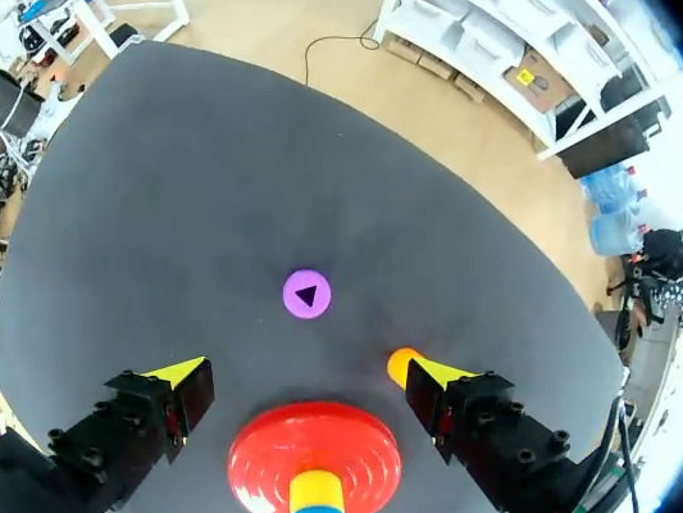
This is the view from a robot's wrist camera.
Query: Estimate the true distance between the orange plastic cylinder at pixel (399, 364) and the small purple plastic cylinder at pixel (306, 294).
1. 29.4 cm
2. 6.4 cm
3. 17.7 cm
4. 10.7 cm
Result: 4. 10.7 cm
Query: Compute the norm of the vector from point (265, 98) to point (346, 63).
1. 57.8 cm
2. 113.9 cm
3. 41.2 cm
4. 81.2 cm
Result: 2. 113.9 cm
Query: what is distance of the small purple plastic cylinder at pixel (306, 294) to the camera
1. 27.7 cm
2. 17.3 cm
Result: 2. 17.3 cm
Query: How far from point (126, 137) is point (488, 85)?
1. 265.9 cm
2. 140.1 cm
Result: 2. 140.1 cm
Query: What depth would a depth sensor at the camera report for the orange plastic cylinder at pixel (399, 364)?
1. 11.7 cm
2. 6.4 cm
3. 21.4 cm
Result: 3. 21.4 cm
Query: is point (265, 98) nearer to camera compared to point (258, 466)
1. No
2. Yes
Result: 1. No
